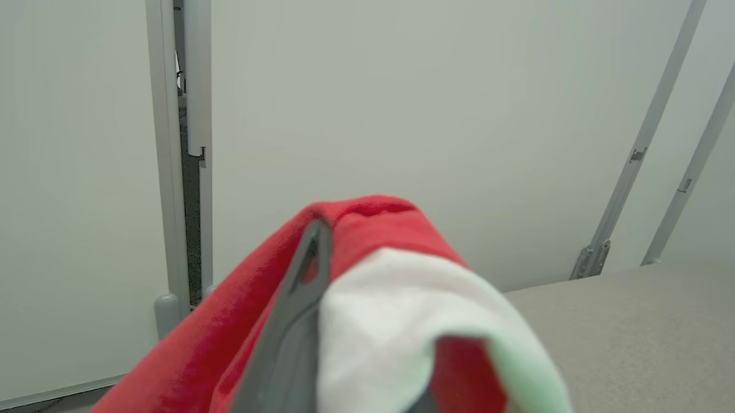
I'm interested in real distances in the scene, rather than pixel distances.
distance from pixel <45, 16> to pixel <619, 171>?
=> about 120 cm
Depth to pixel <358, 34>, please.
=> about 61 cm
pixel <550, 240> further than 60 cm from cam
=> yes
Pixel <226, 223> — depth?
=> about 66 cm
